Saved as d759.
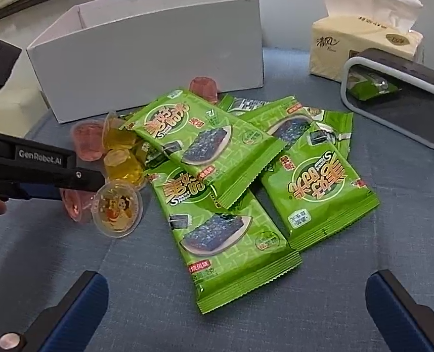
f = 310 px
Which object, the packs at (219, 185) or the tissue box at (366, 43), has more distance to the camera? The tissue box.
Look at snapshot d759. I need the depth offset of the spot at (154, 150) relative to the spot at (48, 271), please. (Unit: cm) 6.0 centimeters.
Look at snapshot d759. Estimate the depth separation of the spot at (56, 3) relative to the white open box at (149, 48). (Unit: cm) 26.4 centimeters.
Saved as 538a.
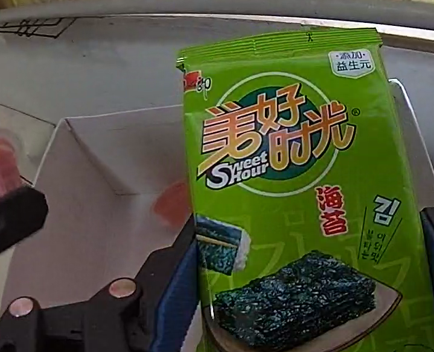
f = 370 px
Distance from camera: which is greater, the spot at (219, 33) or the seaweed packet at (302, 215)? The spot at (219, 33).
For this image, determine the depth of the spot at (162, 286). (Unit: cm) 9.1 centimeters.
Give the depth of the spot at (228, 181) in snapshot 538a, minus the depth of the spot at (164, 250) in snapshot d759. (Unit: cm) -12.4 centimeters.
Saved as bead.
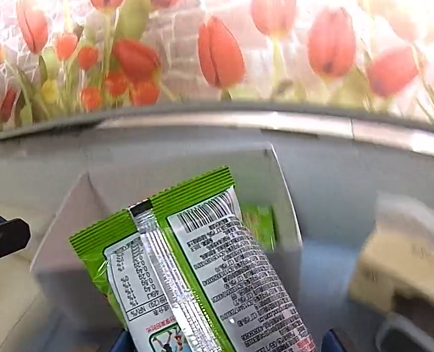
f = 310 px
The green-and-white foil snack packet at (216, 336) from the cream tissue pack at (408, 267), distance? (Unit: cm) 26.6 centimeters.
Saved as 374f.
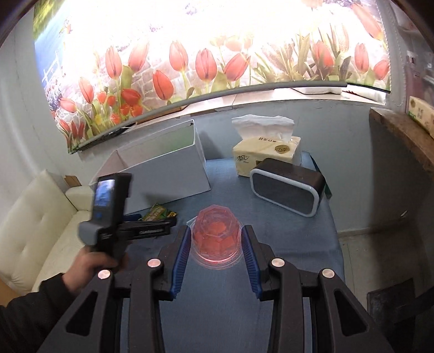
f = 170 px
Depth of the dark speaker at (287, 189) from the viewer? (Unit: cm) 27.2 centimeters.
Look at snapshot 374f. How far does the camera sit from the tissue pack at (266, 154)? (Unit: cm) 32.8 centimeters.
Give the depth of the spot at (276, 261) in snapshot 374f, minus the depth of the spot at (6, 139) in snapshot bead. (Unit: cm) -58.4 centimeters.
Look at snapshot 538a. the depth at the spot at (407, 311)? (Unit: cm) 9.0 centimeters.
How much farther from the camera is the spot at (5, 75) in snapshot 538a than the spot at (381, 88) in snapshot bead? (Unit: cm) 34.3 centimeters.
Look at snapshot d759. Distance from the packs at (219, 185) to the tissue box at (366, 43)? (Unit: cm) 24.8 centimeters.
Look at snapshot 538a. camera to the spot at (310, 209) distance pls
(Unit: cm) 10.6 centimeters.
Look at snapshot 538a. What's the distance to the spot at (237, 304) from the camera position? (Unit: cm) 10.1 centimeters.
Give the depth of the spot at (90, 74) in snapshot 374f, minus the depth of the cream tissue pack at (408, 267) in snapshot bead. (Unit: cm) 17.4 centimeters.
